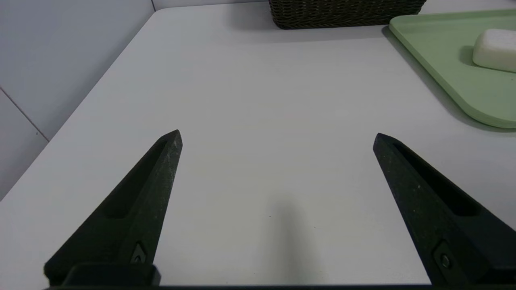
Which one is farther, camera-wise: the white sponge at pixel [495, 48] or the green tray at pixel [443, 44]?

The green tray, it's more distant.

